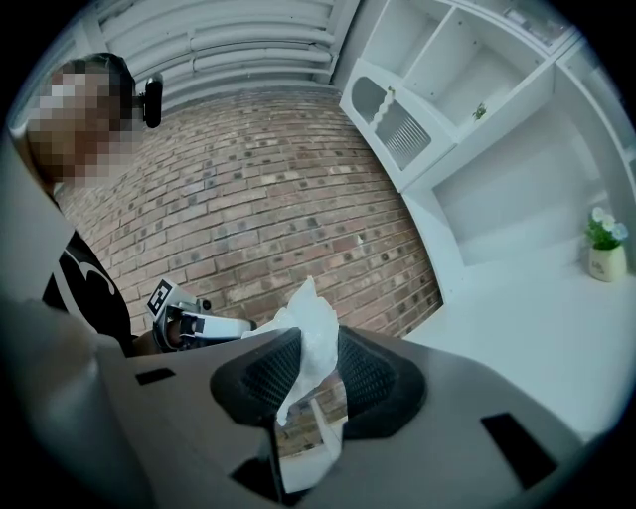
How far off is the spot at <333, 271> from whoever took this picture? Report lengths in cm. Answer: 55.4 cm
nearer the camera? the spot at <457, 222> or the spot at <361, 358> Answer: The spot at <361, 358>
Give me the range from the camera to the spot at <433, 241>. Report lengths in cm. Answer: 53.7 cm
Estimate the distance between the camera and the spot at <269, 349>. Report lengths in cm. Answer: 7.1 cm
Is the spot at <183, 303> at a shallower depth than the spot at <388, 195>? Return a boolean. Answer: True
